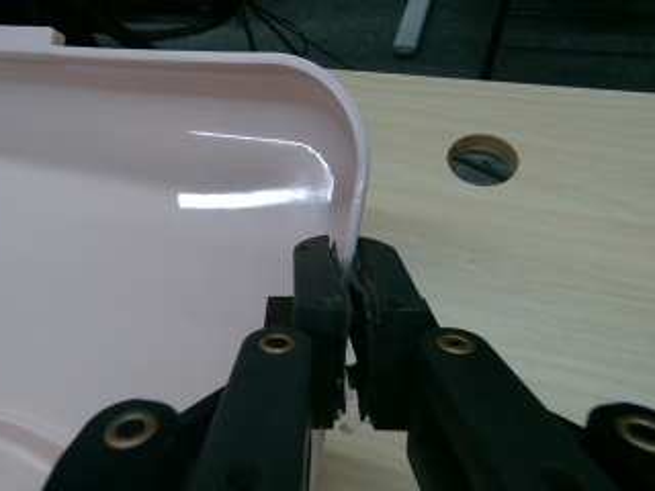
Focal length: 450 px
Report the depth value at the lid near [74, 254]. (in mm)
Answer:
approx. 187 mm
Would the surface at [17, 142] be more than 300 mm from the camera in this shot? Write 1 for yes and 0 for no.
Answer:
0
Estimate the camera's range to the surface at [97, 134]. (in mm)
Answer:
approx. 184 mm
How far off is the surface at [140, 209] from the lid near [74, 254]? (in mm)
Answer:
approx. 37 mm
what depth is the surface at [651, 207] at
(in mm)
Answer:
approx. 300 mm
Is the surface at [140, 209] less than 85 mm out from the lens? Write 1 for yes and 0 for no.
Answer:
0
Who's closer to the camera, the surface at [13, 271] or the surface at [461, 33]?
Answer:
the surface at [13, 271]
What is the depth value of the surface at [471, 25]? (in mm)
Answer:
approx. 1388 mm
